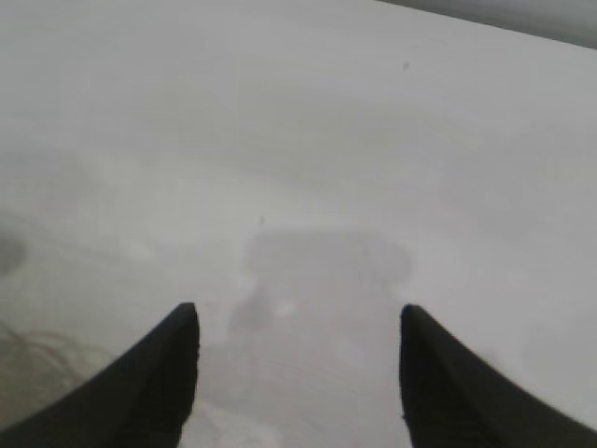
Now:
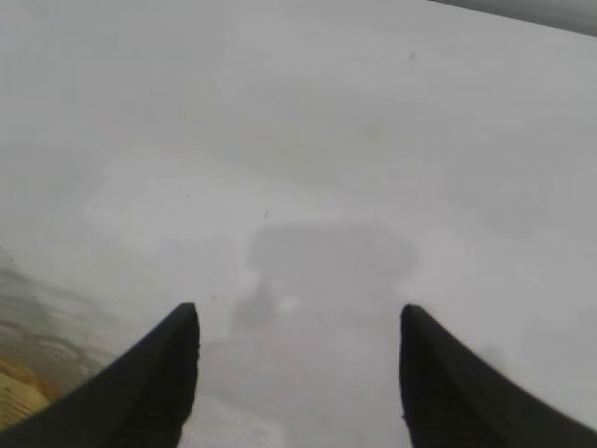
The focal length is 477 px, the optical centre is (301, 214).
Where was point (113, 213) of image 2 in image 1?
[110, 218]
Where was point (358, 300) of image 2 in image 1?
[354, 304]
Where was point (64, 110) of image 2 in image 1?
[62, 116]
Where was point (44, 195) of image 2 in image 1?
[41, 200]
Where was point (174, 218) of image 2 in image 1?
[172, 224]
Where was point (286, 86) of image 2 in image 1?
[283, 93]
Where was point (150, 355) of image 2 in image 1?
on the gripper
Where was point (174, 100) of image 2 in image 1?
[172, 106]
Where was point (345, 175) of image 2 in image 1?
[341, 180]
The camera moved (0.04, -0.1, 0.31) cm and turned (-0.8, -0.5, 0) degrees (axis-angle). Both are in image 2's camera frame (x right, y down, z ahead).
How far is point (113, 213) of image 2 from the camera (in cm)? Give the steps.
Match in image 1: (110, 218)
Lens distortion: small
With the camera's turn undone = (110, 218) rotated by (0.8, 0.5, 0) degrees = (115, 211)
Disparity in x = 115 - 113 = 2 px, too small to triangulate
Depth ≈ 28.6 cm
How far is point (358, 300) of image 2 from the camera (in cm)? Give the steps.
Match in image 1: (354, 304)
Lens distortion: small
With the camera's turn undone = (354, 304) rotated by (0.8, 0.5, 0) degrees = (358, 297)
Disparity in y = 297 - 300 = -3 px, too small to triangulate
Depth ≈ 26.7 cm
